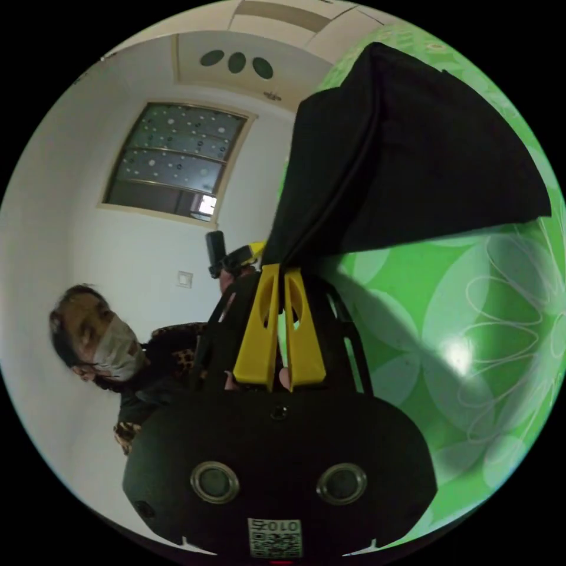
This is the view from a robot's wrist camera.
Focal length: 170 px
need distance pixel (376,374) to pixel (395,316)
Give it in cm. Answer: 5.2
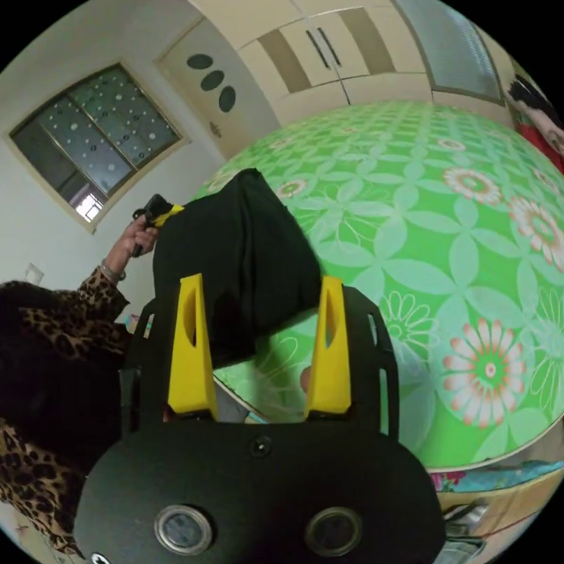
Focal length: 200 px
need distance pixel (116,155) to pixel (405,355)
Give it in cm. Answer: 242.3
